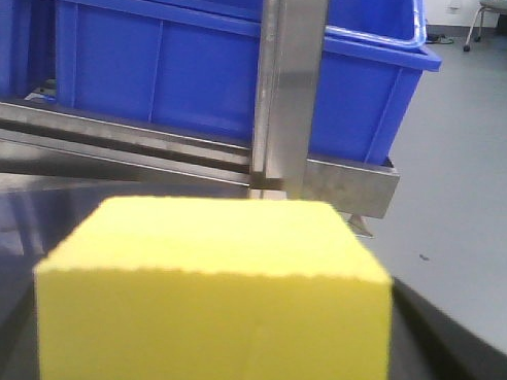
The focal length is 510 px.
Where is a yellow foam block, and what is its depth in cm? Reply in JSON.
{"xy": [200, 317], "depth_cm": 7.6}
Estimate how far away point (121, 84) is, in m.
0.642
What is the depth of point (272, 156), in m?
0.592
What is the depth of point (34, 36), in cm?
65.6
